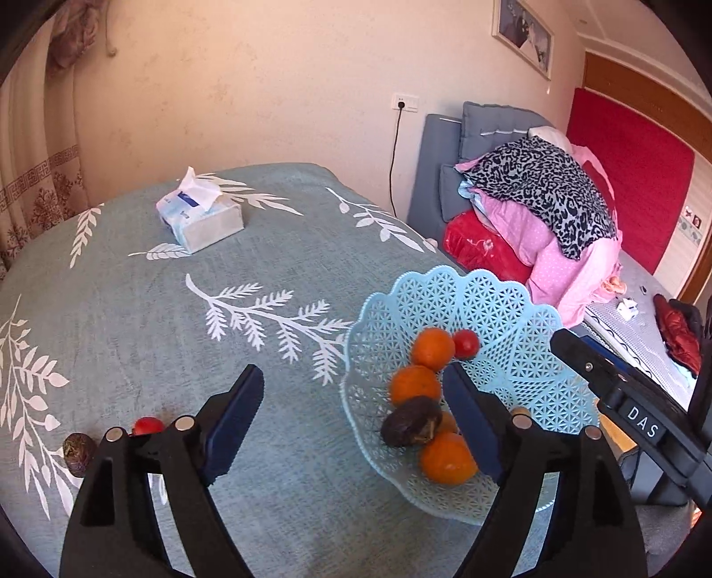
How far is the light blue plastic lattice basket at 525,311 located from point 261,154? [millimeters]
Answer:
1145 mm.
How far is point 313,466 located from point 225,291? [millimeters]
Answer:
196 mm.
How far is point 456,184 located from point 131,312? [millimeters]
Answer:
1492 mm.
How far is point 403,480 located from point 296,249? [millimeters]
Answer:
286 mm.
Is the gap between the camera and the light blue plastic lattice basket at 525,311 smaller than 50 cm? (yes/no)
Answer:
Yes.
